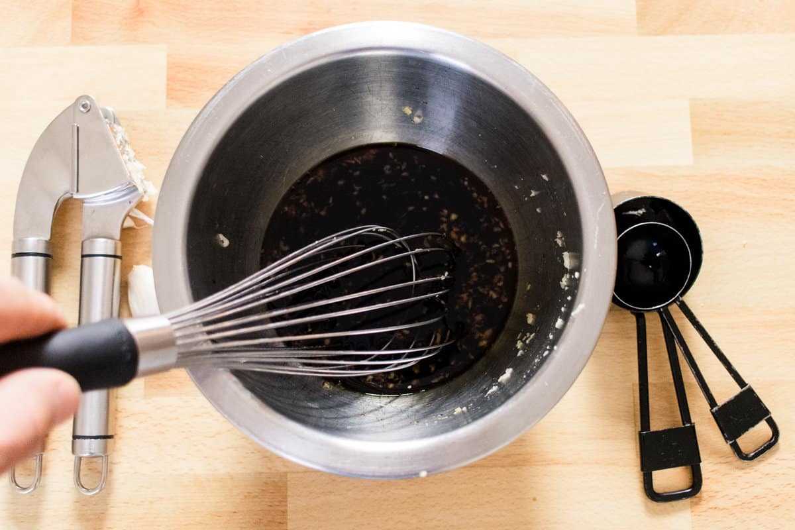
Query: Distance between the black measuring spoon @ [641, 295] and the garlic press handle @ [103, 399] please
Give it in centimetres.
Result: approx. 25 centimetres
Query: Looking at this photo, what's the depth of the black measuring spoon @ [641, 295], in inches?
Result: approx. 16 inches
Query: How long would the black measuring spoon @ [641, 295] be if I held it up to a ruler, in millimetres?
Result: approx. 138 millimetres
